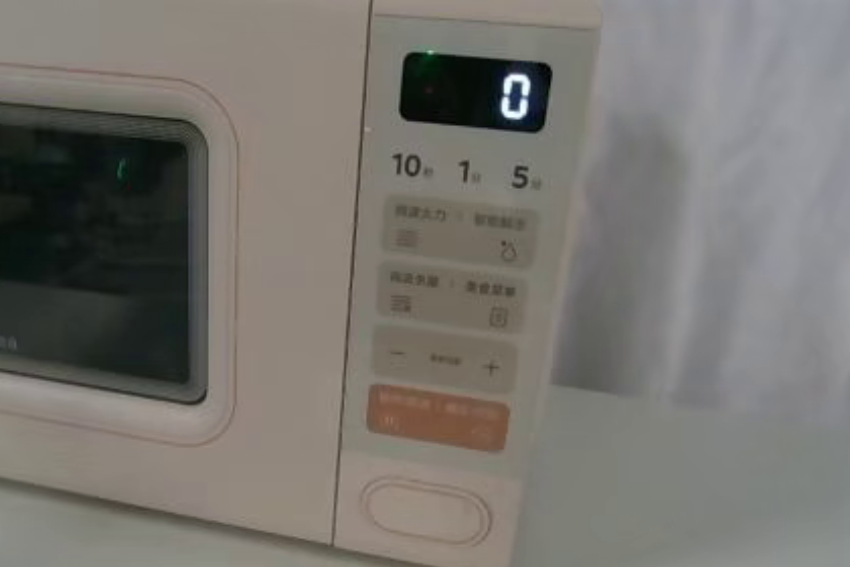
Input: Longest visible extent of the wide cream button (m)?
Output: Somewhere around 0.057 m.
